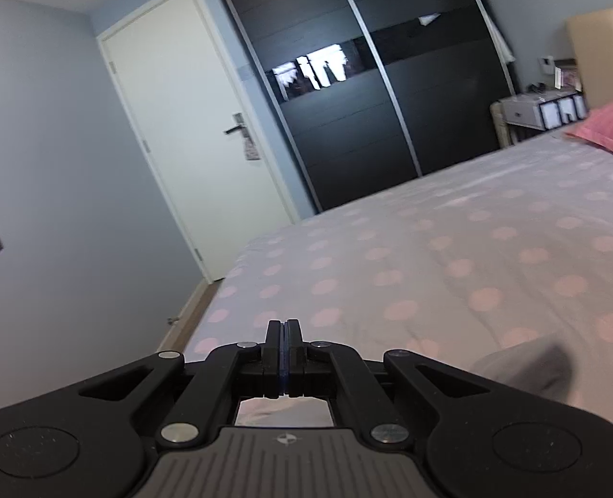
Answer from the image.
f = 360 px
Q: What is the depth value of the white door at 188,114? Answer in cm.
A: 234.3 cm.
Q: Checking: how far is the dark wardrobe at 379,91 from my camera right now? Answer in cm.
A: 225.5 cm.
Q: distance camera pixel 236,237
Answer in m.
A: 2.695 m.
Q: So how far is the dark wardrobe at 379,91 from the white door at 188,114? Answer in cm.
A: 136.0 cm.
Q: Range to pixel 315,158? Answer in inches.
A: 97.7 in.
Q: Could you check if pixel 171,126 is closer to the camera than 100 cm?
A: No.
